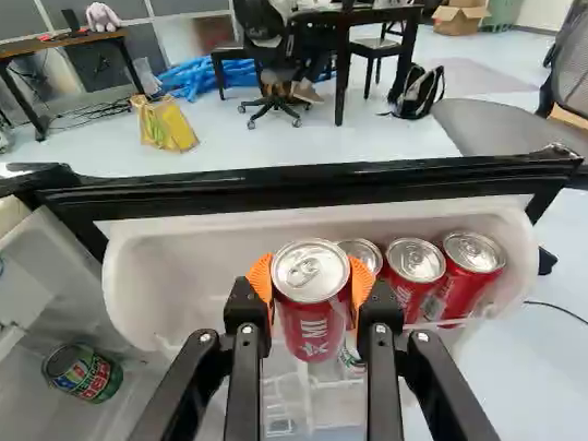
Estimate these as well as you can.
How far is the red can at pixel (310, 324) to the green can at pixel (81, 374), in m?
Approx. 0.421 m.
Next: overall length of the green can at pixel (81, 374). Use m.
Approx. 0.120 m.
Please report the distance between the lens and the yellow bag. Use m.
Approx. 1.789 m.
Give me the range from the camera to the green can at pixel (81, 374). Use m.
Approx. 0.376 m.
